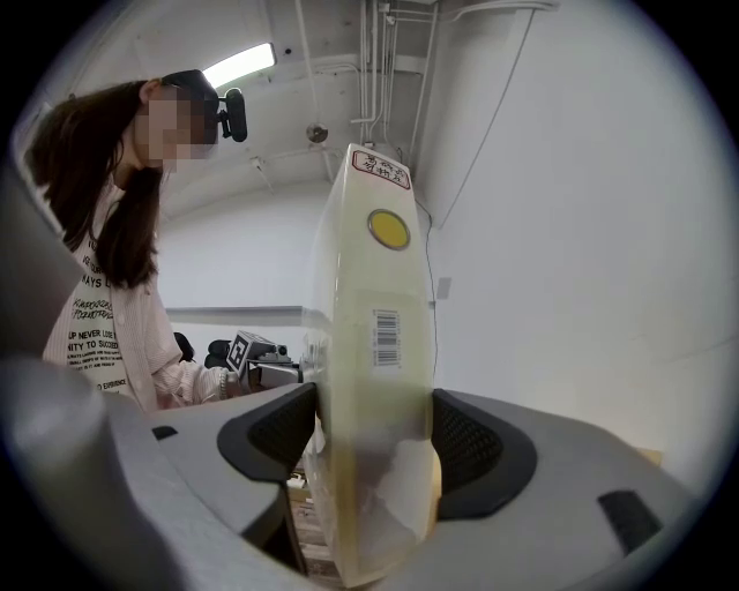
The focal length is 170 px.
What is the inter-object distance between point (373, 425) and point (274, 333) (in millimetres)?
1608

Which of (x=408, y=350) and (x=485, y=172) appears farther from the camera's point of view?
(x=485, y=172)

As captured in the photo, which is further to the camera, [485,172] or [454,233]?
[454,233]

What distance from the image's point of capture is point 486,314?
0.867 meters

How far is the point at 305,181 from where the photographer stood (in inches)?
71.58

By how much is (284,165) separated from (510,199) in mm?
2102

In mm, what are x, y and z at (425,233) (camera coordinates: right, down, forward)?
(508, -556, 1529)

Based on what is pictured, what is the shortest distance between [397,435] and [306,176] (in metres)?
2.339

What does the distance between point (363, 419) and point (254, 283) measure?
1744 mm

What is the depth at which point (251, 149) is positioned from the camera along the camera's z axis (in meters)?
1.291

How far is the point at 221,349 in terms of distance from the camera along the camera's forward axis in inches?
49.09

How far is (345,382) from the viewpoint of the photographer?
0.264 ft

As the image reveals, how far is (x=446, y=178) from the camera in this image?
3.913 ft

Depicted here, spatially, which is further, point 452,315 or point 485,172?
point 452,315

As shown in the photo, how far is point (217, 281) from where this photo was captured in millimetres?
1447

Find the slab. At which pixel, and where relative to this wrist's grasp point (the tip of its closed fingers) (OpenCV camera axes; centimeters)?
(375, 380), offset (1.0, -0.8, -2.2)

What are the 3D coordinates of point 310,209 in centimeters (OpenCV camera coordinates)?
(-64.7, -90.0, 170.4)

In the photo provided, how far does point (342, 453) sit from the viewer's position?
7.0cm
